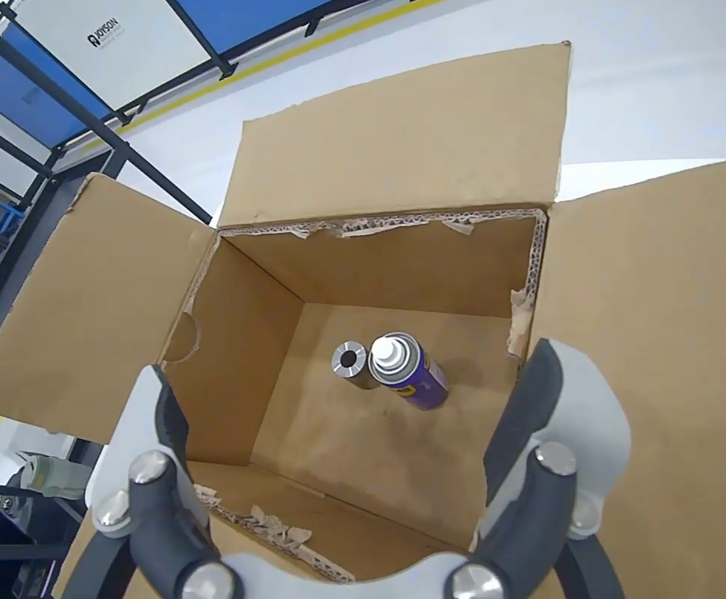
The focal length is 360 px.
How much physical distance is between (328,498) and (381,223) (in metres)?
0.269

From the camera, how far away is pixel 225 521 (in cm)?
22.6

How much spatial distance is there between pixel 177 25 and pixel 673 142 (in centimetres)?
287.3

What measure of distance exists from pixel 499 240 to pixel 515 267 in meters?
0.033

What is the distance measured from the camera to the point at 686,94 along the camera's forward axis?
3.482 ft

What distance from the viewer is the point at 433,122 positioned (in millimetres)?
276

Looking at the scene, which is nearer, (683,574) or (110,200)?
(683,574)

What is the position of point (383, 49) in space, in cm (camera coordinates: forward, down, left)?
(190.1, -127.0, -10.3)

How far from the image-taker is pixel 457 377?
351mm

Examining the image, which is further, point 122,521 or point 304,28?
point 304,28

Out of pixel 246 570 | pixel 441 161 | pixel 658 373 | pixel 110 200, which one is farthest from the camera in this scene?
pixel 110 200

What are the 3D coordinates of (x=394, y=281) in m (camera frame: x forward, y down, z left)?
(0.353, -0.013, -0.030)

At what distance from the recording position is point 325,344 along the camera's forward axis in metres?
0.441

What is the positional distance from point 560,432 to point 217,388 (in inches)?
14.42

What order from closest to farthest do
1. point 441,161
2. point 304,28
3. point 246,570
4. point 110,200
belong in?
point 246,570 → point 441,161 → point 110,200 → point 304,28

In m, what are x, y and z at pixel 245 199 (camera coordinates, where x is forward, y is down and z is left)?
(0.359, -0.094, 0.115)

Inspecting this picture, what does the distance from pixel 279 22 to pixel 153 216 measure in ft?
8.408

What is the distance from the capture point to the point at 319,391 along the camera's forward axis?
16.32 inches

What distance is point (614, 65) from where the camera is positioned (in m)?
1.222

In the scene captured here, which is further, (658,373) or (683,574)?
(658,373)

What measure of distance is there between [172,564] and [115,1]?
11.175 ft

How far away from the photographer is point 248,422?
412 mm

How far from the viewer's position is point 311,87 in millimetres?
2045
